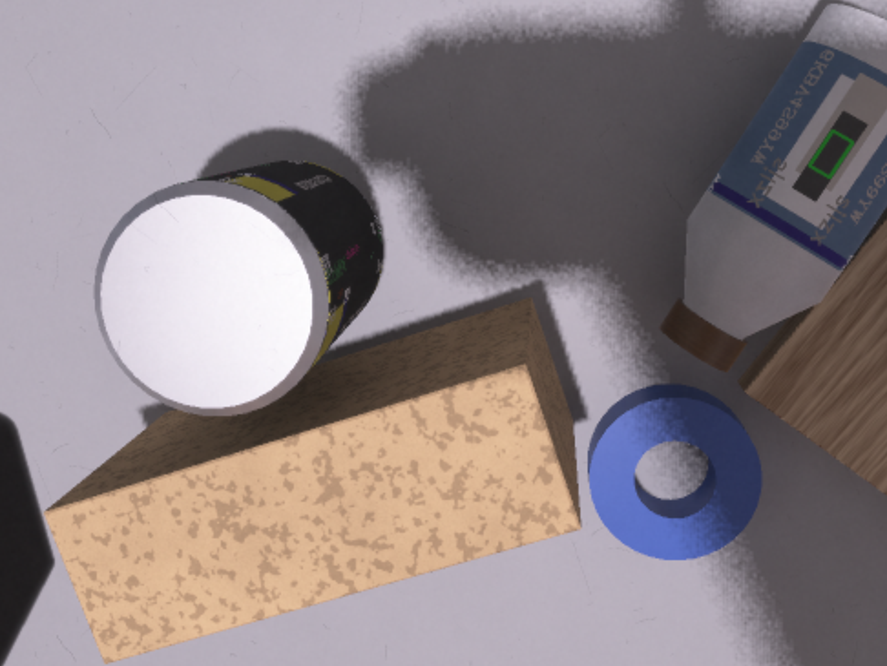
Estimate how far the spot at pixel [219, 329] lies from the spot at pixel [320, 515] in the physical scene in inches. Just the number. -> 2.6
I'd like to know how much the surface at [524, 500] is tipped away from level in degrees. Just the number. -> 0
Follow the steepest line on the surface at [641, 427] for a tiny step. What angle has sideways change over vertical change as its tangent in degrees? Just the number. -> 90
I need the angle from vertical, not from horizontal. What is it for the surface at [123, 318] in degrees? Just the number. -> 90
